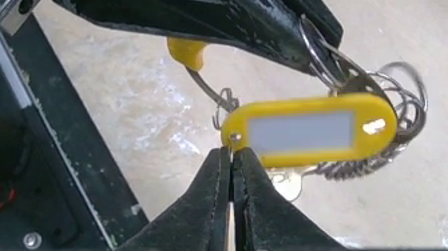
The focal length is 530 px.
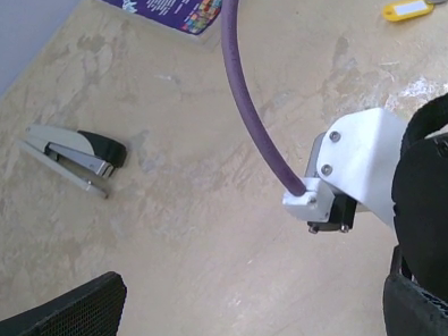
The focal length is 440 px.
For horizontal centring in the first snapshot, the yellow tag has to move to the left.
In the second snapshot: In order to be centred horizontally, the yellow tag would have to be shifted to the left.
